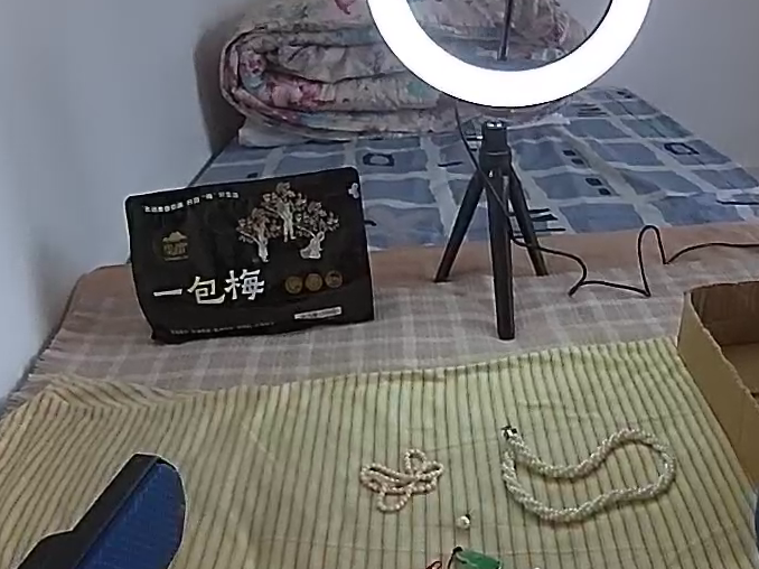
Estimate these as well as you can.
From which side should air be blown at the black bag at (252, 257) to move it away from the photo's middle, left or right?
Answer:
Right.
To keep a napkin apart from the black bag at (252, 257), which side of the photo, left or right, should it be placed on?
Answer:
Right.
